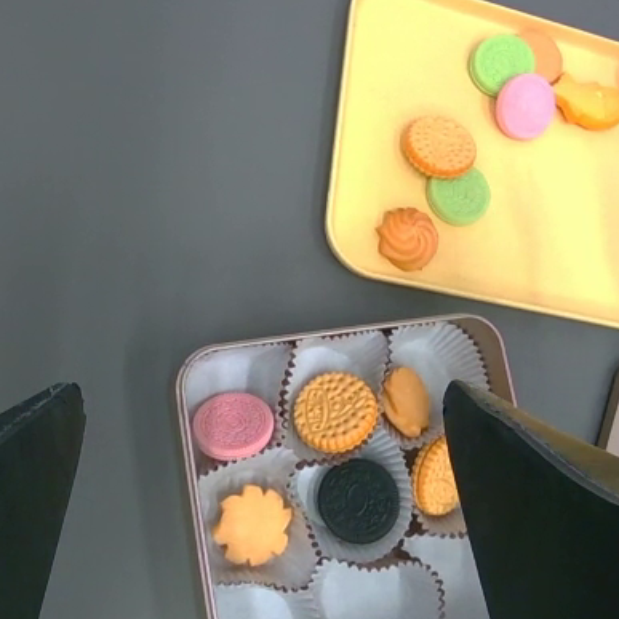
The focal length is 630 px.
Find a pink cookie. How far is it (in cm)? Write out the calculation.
Position in the image: (525, 107)
Endpoints: (525, 74), (525, 139)
Size in the image = 139 − 74 = 65 px
True size ≈ 4.5 cm
Depth = focal length × true size ÷ size in the image = 630 × 4.5 ÷ 65 = 43.6 cm
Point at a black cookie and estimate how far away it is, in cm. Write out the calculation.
Position in the image: (357, 493)
Endpoints: (358, 459), (358, 543)
Size in the image = 543 − 459 = 84 px
True size ≈ 4.5 cm
Depth = focal length × true size ÷ size in the image = 630 × 4.5 ÷ 84 = 33.8 cm
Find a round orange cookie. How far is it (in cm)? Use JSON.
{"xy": [439, 147], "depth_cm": 41.1}
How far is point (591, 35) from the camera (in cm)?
46.1
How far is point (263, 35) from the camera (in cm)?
41.2
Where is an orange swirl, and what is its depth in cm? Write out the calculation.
Position in the image: (407, 232)
Endpoints: (381, 224), (434, 253)
Size in the image = √((434 − 381)² + (253 − 224)²) = 60 px
True size ≈ 3.9 cm
Depth = focal length × true size ÷ size in the image = 630 × 3.9 ÷ 60 = 41.0 cm
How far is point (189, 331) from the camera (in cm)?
36.7
